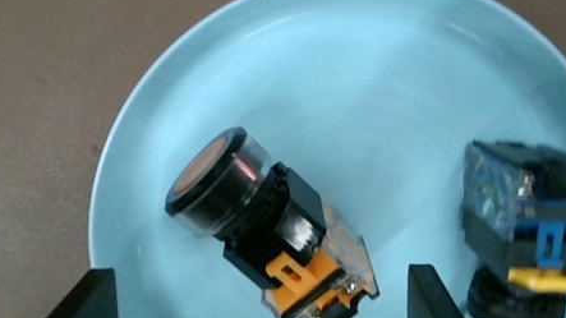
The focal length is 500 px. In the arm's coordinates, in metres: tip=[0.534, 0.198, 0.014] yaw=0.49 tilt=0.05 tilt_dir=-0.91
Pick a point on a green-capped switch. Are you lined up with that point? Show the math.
Green-capped switch: pixel (533, 227)
Spot straight below the gripper: (264, 278)
Offset right in the picture ≈ 0.085 m
Offset up in the picture ≈ 0.019 m
Picture right, in the arm's axes = (cos(yaw), sin(yaw)) = (cos(0.49), sin(0.49)) = (0.882, 0.471)
Picture up, in the arm's axes = (-sin(yaw), cos(yaw)) = (-0.471, 0.882)
Move = offset right × picture right + offset up × picture up = 0.085 × (0.882, 0.471) + 0.019 × (-0.471, 0.882) = (0.066, 0.057) m
Target = tip + move = (0.534, 0.198) + (0.066, 0.057) = (0.600, 0.255) m
Length of the move = √(0.066² + 0.057²) = 0.087 m
Lined up (within 0.02 m)? 0.087 ≥ 0.02, so no
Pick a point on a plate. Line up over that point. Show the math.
Plate: pixel (367, 72)
Spot straight below the gripper: (264, 278)
Offset right in the picture ≈ 0.038 m
Offset up in the picture ≈ 0.066 m
Picture right, in the arm's axes = (cos(yaw), sin(yaw)) = (cos(0.49), sin(0.49)) = (0.882, 0.471)
Picture up, in the arm's axes = (-sin(yaw), cos(yaw)) = (-0.471, 0.882)
Move = offset right × picture right + offset up × picture up = 0.038 × (0.882, 0.471) + 0.066 × (-0.471, 0.882) = (0.002, 0.076) m
Target = tip + move = (0.534, 0.198) + (0.002, 0.076) = (0.536, 0.274) m
Length of the move = √(0.002² + 0.076²) = 0.076 m
Lined up before the move (within 0.02 m)? 0.076 ≥ 0.02, so no
